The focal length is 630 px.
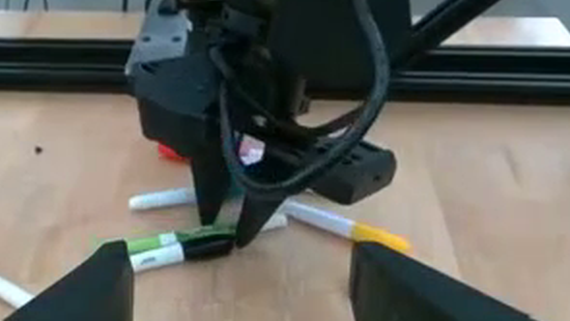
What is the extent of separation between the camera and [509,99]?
0.578 meters

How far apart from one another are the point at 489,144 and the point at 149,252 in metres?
0.290

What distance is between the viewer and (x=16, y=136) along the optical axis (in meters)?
0.506

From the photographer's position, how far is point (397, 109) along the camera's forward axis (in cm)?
56.7

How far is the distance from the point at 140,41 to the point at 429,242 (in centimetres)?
32.3

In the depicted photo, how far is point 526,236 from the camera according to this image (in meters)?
0.450

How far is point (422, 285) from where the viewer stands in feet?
0.293

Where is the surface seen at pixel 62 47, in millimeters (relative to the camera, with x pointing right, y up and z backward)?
(-220, 112, -593)

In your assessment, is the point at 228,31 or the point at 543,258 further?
the point at 543,258

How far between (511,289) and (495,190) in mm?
97

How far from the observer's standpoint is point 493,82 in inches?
22.61

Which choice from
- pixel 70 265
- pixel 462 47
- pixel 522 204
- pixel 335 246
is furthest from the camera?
pixel 462 47

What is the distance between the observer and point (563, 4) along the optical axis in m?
2.682

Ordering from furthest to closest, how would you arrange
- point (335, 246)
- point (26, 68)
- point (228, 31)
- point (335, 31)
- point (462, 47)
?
1. point (462, 47)
2. point (26, 68)
3. point (335, 246)
4. point (228, 31)
5. point (335, 31)

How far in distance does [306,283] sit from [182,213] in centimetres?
10.3

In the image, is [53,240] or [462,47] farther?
[462,47]

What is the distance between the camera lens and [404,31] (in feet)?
1.031

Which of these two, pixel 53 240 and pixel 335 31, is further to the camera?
pixel 53 240

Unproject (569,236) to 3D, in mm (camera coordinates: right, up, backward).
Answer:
(186, -51, -453)

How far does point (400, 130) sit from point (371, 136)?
0.084ft

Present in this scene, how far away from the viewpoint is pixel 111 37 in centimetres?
63.1

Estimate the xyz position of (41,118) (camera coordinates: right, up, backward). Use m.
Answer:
(-0.216, 0.037, -0.529)

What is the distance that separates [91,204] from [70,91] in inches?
6.39
